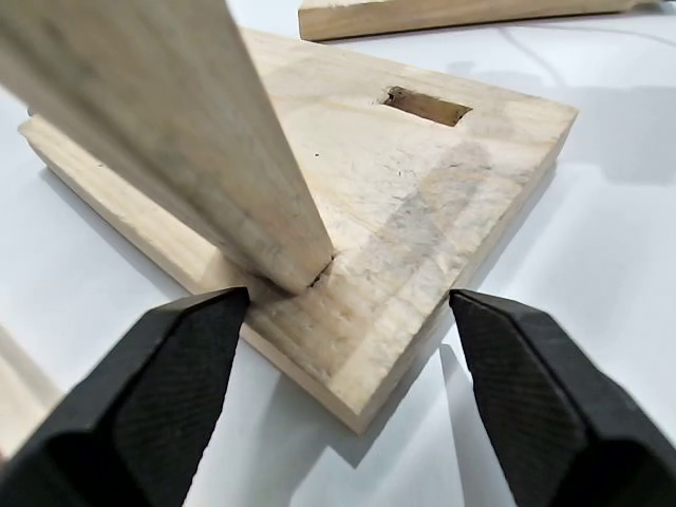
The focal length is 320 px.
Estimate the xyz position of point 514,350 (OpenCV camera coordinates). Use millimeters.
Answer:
(34, 14, 64)

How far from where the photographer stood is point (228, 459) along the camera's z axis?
0.327 ft

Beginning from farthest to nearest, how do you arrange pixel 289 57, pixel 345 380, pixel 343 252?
pixel 289 57, pixel 343 252, pixel 345 380

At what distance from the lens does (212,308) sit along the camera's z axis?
0.251ft

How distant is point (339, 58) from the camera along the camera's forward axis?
17.8cm

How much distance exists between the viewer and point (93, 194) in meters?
0.138

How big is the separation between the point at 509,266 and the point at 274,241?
0.091m

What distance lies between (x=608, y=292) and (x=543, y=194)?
4.8 cm

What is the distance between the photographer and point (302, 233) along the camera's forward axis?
83 millimetres

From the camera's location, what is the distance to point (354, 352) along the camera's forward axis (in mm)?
84

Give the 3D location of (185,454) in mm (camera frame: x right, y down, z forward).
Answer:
(-33, 37, 67)

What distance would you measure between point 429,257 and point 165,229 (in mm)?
98

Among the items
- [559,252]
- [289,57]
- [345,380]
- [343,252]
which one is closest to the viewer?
[345,380]

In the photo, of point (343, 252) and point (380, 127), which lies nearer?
point (343, 252)

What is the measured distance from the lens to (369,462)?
9.5cm

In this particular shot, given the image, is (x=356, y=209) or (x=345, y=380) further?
(x=356, y=209)

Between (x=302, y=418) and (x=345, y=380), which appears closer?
(x=345, y=380)

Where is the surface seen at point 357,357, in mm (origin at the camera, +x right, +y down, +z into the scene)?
(3, 21, 84)

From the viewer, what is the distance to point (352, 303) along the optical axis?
91 mm

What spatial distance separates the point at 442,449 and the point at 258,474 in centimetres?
5.5

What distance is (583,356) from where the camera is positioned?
58 millimetres

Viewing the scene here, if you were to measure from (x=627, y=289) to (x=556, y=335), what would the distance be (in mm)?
75

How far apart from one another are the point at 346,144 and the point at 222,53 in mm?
91
